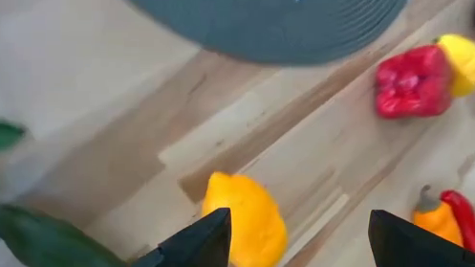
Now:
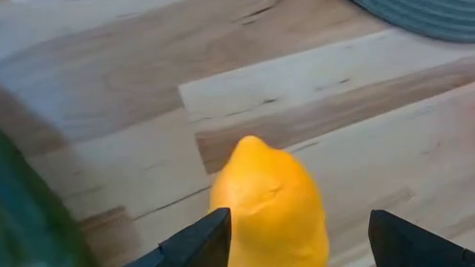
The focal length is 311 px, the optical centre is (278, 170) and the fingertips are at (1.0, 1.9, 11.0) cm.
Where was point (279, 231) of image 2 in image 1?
[251, 225]
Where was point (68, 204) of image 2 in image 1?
[113, 253]
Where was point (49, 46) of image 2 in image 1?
[69, 159]
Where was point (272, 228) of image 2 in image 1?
[247, 225]
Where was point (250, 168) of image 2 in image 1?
[221, 193]
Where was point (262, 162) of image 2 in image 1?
[227, 186]
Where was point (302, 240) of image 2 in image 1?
[265, 226]
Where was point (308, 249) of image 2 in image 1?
[271, 230]
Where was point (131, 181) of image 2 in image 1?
[146, 226]
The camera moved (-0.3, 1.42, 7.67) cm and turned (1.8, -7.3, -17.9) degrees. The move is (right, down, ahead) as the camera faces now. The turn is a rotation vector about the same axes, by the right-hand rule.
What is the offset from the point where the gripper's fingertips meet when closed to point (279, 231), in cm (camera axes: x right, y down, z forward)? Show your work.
Match in image 1: (251, 225)
Lens distortion: small
Corrected for the turn = (251, 225) rotated by (-1.8, 7.3, 17.9) degrees = (273, 230)
Parallax in x = 273 − 279 = -6 px, too small to triangulate
Depth ≈ 12.1 cm
Right of the camera = (x − centre x) × depth ÷ focal length = (279 − 278) × 12.1 ÷ 311 = 0.0 cm
Down from the camera = (y − centre y) × depth ÷ focal length = (231 − 170) × 12.1 ÷ 311 = 2.4 cm
From the fingertips = (right, down, depth) − fingertips = (0.0, 2.4, 12.1) − (1.0, 1.9, 11.0) = (-1.0, 0.5, 1.1) cm
If I closed now, would that point be between the fingertips? maybe
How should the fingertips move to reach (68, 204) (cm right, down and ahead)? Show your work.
Match in image 1: (113, 253)
Lens distortion: small
Corrected for the turn = (113, 253) rotated by (-1.8, 7.3, 17.9) degrees = (142, 212)
Parallax in x = 142 − 68 = 74 px
Pixels from centre = 142 − 278 = -136 px
Depth = (focal length × move right − pixels from centre × move ahead) ÷ parallax = (311 × (-0.3) − (-136) × 7.67) ÷ 74 = (-93.3 − (-1043.12)) ÷ 74 = 949.82 ÷ 74 = 12.8 cm
Right of the camera ≈ -8.8 cm
Down from the camera ≈ 1.4 cm
From the fingertips = (right, down, depth) − fingertips = (-8.8, 1.4, 12.8) − (1.0, 1.9, 11.0) = (-9.8, -0.5, 1.8) cm
If I closed now, would that point be between the fingertips? no
